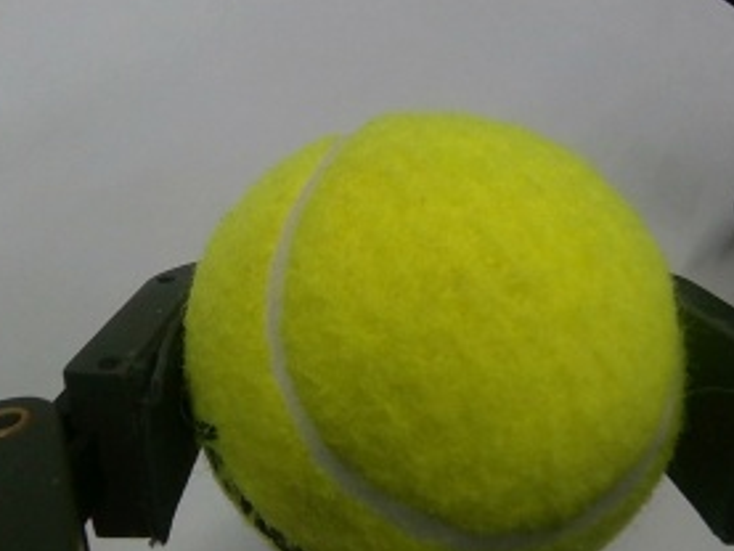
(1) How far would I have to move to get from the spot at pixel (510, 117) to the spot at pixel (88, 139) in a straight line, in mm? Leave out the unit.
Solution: 203
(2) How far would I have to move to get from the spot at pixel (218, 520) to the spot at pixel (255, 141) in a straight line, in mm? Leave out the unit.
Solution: 156
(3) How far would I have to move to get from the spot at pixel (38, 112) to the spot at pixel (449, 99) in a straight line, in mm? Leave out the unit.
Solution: 189
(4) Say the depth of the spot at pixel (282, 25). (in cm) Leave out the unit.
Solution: 28.9
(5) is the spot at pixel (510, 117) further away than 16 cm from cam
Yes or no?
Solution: yes
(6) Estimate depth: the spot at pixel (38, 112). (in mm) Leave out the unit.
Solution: 233
